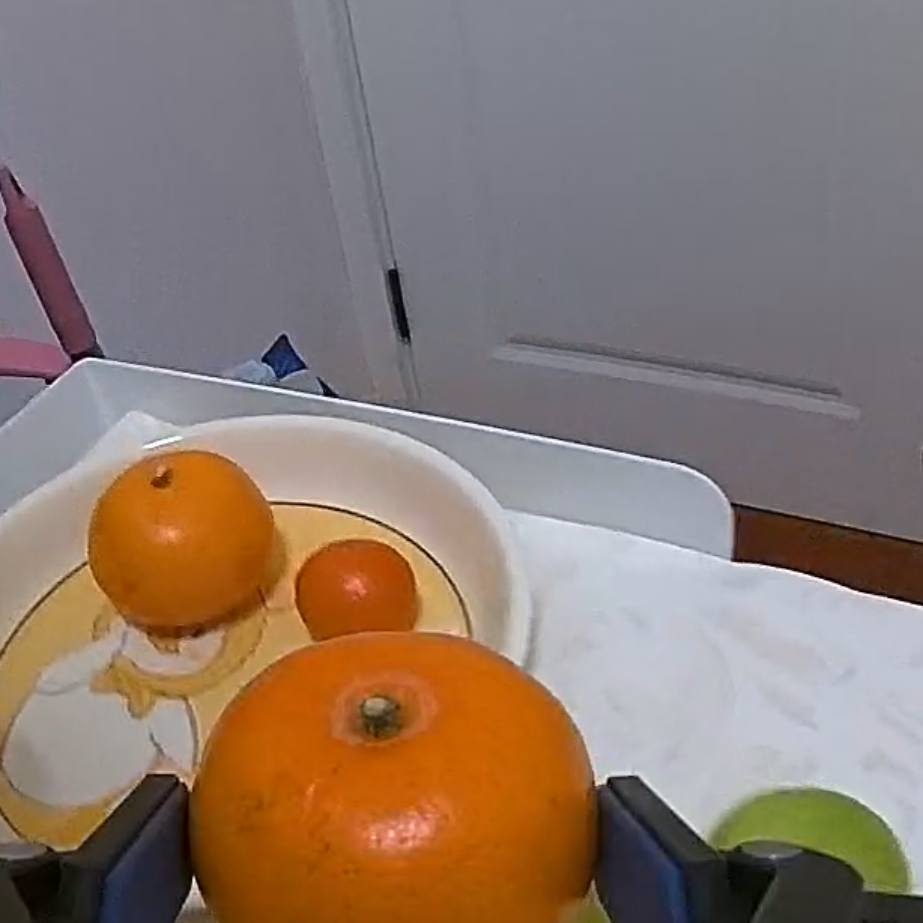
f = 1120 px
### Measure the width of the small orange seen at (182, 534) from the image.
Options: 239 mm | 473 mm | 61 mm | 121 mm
61 mm

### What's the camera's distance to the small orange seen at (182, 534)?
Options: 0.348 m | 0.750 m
0.348 m

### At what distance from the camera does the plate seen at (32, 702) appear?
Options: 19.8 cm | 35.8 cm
35.8 cm

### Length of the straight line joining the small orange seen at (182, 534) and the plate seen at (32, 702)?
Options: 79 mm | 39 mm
79 mm

